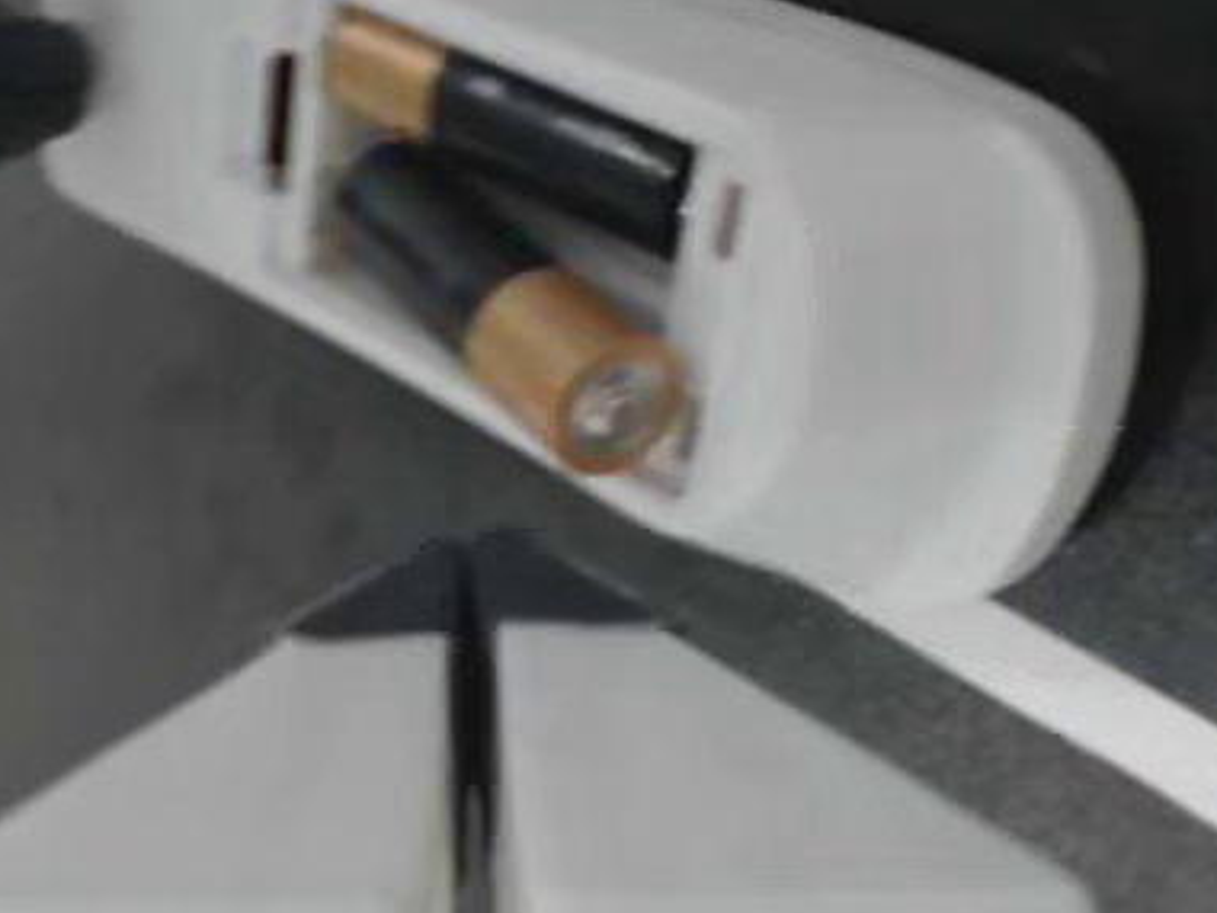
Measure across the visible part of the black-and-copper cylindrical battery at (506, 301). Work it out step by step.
Actual size: about 1.3 cm
Endpoints: (458, 354), (548, 258)
Size in the image = sqrt((548 - 458)^2 + (354 - 258)^2) = 132 px
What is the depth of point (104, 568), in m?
0.31
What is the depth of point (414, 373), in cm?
20.7
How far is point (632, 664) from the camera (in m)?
0.09
